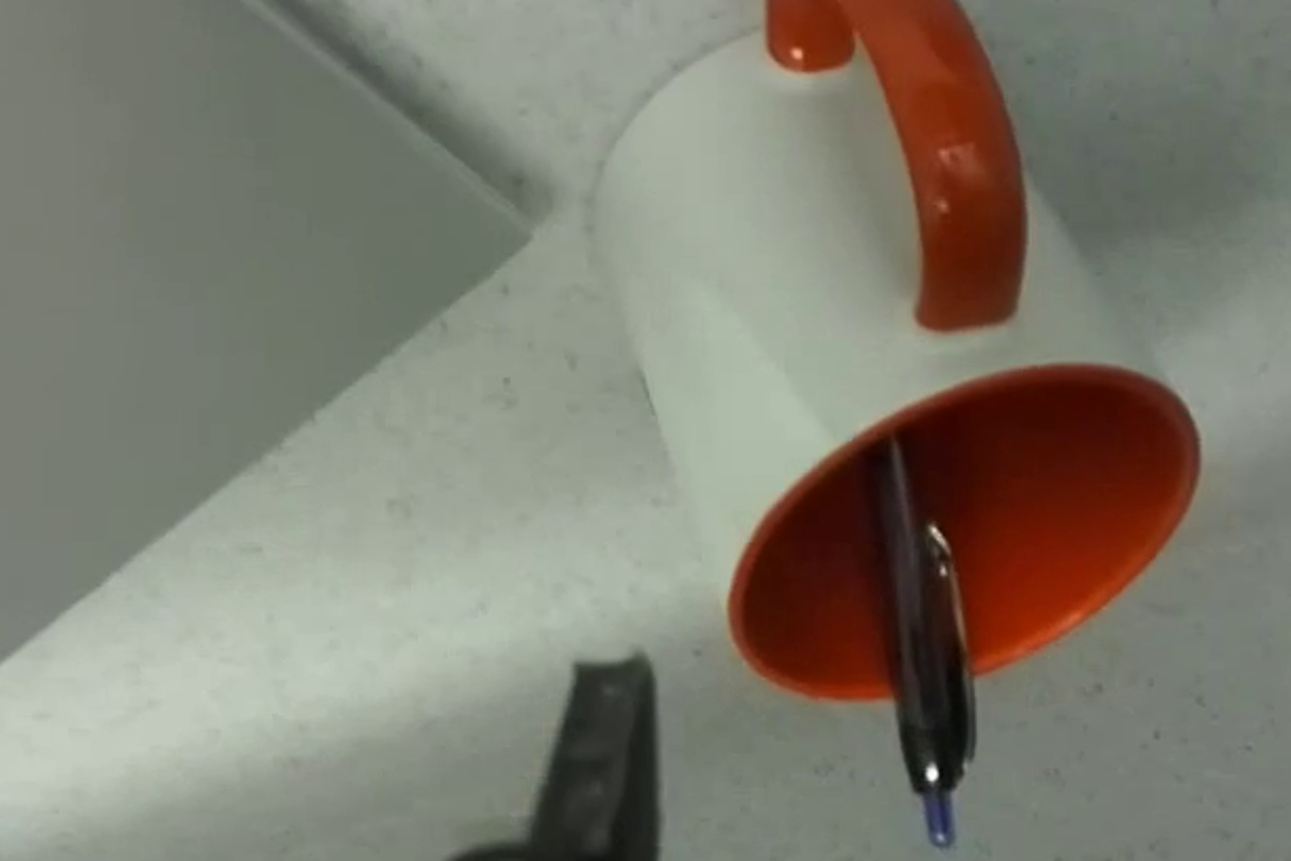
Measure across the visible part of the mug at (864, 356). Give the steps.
Physical size ≈ 12.5 cm
Edge pixels: (698, 60), (1030, 651)
Apparent size = √((1030 − 698)² + (651 − 60)²) = 678 px
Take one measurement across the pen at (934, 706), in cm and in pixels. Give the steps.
Physical size ≈ 6.6 cm
Edge pixels: (912, 482), (948, 847)
Apparent size = √((948 − 912)² + (847 − 482)²) = 367 px
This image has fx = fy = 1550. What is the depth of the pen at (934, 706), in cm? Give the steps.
Depth = focal length × physical size ÷ apparent size = 1550 × 6.6 ÷ 367 = 27.9 cm
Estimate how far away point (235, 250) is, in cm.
26.6
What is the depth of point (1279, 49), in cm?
32.7
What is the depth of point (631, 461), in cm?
36.7
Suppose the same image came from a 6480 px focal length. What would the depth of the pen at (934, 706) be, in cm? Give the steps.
Depth = focal length × physical size ÷ apparent size = 6480 × 6.6 ÷ 367 = 116.5 cm
